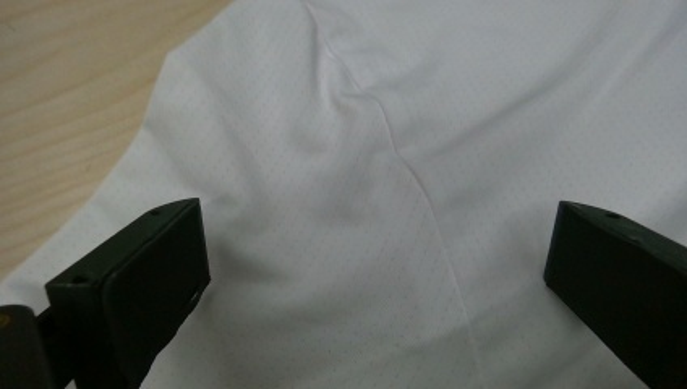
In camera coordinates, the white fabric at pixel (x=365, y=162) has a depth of 11.7cm.
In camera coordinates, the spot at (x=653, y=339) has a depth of 6.2cm.
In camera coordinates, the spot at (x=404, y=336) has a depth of 9.7cm.
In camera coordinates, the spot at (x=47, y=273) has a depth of 10.7cm.
